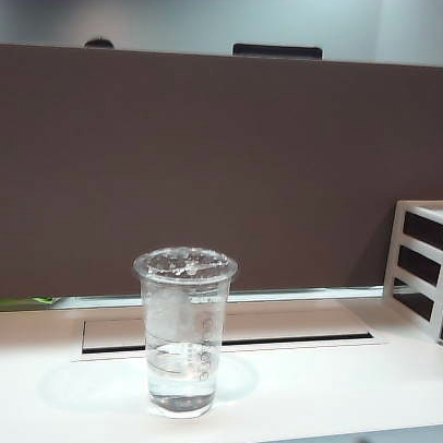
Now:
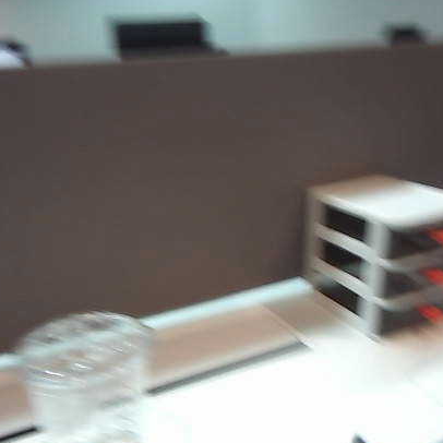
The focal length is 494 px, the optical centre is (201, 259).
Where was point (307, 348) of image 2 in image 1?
[374, 339]
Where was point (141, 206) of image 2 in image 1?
[245, 191]
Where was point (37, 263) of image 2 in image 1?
[154, 224]
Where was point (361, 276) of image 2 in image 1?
[436, 282]
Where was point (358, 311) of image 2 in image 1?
[431, 319]
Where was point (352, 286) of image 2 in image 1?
[428, 292]
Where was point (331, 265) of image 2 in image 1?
[410, 273]
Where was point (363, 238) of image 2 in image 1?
[442, 246]
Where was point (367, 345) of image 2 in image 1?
[433, 347]
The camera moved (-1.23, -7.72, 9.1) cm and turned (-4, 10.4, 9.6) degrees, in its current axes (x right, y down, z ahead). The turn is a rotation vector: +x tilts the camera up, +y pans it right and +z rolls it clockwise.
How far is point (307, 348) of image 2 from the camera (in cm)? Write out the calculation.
In image 1: (374, 339)
Lens distortion: small
With the camera's turn undone = (374, 339) rotated by (4, -10.4, -9.6) degrees = (285, 280)
Shift in y = 280 - 348 = -68 px
Pixels from centre = 280 - 259 = 21 px
Depth = (focal length * move down - pixels from centre * move ahead) / shift = (494 * (-7.72) - 21 * 9.1) / (-68) = (-3813.68 - 191.1) / (-68) = -4004.78 / (-68) = 58.9 cm
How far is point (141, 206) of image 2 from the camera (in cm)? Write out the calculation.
In image 1: (245, 191)
Lens distortion: small
With the camera's turn undone = (245, 191) rotated by (4, -10.4, -9.6) degrees = (140, 156)
Shift in y = 156 - 206 = -50 px
Pixels from centre = 156 - 259 = -103 px
Depth = (focal length * move down - pixels from centre * move ahead) / shift = (494 * (-7.72) - (-103) * 9.1) / (-50) = (-3813.68 - (-937.3)) / (-50) = -2876.38 / (-50) = 57.5 cm
